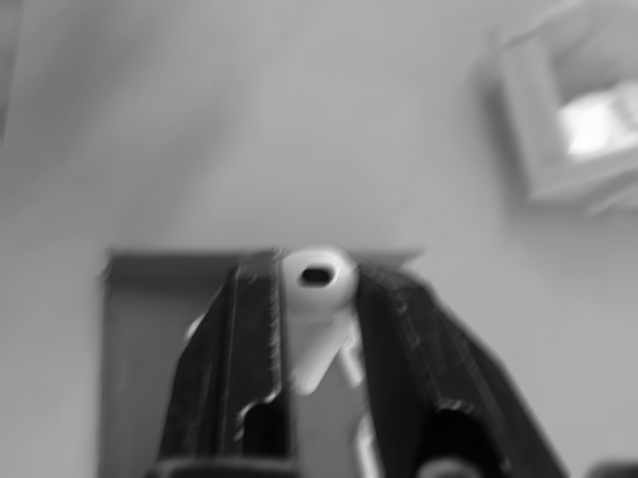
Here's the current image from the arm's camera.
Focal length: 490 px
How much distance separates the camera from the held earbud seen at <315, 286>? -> 9.7 cm.
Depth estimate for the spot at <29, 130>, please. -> 23.9 cm.
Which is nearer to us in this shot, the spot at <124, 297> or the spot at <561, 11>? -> The spot at <124, 297>.
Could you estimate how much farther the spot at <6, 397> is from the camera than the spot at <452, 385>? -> 13.0 cm.
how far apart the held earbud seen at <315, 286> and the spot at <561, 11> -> 31.5 cm.
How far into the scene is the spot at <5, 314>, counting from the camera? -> 20.4 cm.
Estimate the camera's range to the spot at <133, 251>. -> 21.5 cm.
